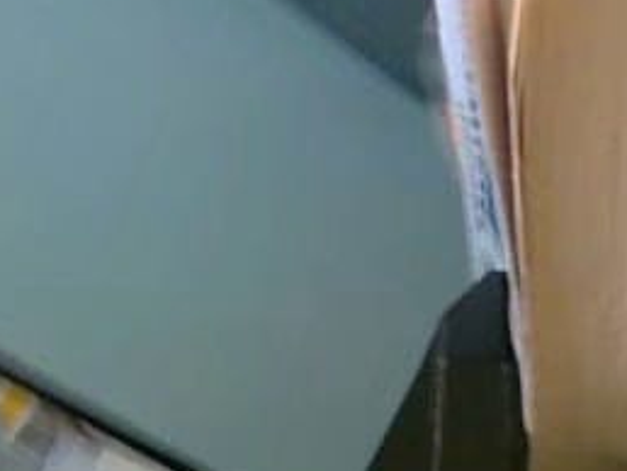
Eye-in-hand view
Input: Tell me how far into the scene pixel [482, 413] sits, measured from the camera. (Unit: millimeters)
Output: 76 mm
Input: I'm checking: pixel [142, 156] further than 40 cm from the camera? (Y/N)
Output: Y
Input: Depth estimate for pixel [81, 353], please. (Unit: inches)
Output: 35.0 in
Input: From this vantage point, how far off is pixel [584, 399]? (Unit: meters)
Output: 0.074 m
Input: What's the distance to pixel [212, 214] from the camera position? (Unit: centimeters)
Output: 84.5 cm
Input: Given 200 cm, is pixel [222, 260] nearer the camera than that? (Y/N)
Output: Y
